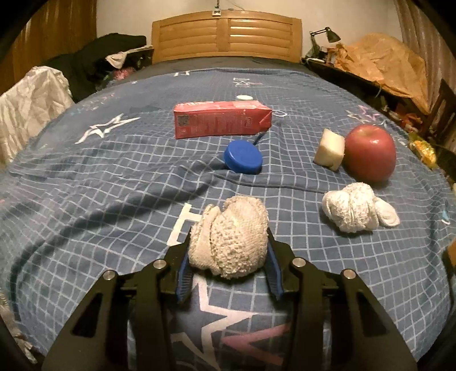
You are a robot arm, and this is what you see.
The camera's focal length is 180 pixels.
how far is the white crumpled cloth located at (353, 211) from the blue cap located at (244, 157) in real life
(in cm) 11.2 centimetres.
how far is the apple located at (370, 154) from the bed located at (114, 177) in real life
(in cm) 28.5 centimetres.
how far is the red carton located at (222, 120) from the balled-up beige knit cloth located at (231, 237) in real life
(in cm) 17.0 centimetres.
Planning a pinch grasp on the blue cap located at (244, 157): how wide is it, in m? 0.040 metres.
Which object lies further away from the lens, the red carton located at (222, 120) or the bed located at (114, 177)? The red carton.
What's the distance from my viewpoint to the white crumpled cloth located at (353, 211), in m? 0.110 metres.
